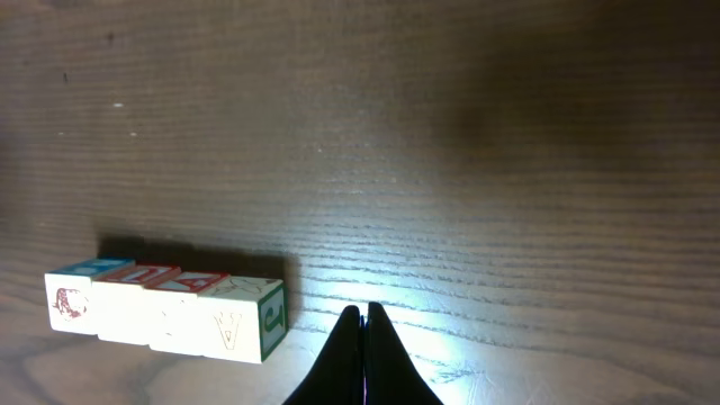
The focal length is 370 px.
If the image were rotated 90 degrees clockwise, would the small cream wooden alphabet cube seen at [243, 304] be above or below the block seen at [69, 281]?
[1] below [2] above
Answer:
[1]
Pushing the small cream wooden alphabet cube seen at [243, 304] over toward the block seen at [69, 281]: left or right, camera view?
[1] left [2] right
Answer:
[1]
